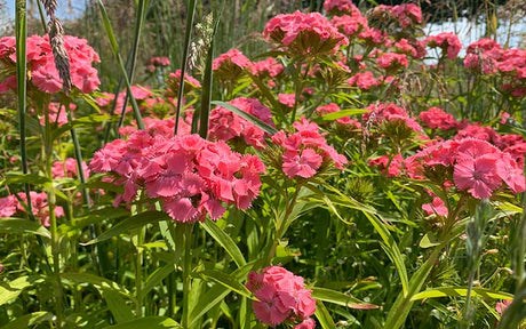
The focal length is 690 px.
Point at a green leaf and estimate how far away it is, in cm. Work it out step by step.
Pixel: (461, 294)
Edge pixels: (414, 295), (512, 295)
Size in the image = 512 − 414 = 98 px
Actual size ≈ 5.4 cm
Distance from the camera = focal length × actual size / size in the image = 690 × 5.4 / 98 = 38.0 cm
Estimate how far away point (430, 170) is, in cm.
42.3
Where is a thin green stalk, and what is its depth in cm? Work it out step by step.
Pixel: (138, 272)
Edge pixels: (138, 317), (140, 229)
Size in the image = √((140 − 138)² + (317 − 229)²) = 88 px
Actual size ≈ 5.4 cm
Distance from the camera = focal length × actual size / size in the image = 690 × 5.4 / 88 = 42.3 cm
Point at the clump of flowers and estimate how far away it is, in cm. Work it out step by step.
Pixel: (182, 173)
Edge pixels: (93, 159), (260, 186)
Size in the image = √((260 − 93)² + (186 − 159)²) = 169 px
Actual size ≈ 8.7 cm
Distance from the camera = focal length × actual size / size in the image = 690 × 8.7 / 169 = 35.5 cm
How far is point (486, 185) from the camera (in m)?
0.380
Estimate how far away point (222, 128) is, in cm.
45.9
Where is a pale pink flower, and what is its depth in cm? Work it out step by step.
Pixel: (477, 175)
Edge pixels: (454, 170), (501, 181)
Size in the image = √((501 − 454)² + (181 − 170)²) = 48 px
Actual size ≈ 2.7 cm
Distance from the camera = focal length × actual size / size in the image = 690 × 2.7 / 48 = 38.8 cm
